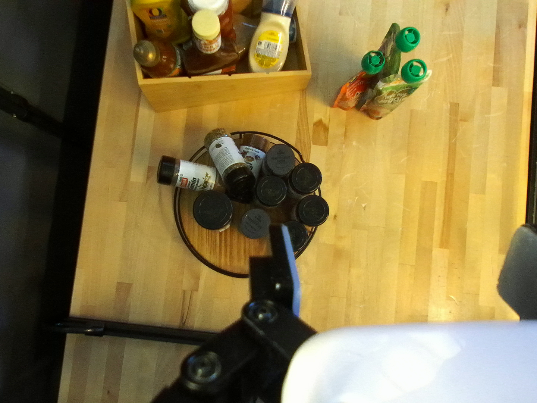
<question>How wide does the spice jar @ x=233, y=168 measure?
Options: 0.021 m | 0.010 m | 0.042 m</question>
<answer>0.042 m</answer>
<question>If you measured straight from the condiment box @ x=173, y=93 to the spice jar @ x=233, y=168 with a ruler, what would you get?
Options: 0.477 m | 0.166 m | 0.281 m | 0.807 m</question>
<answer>0.166 m</answer>
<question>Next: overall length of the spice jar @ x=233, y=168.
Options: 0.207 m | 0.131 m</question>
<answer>0.131 m</answer>
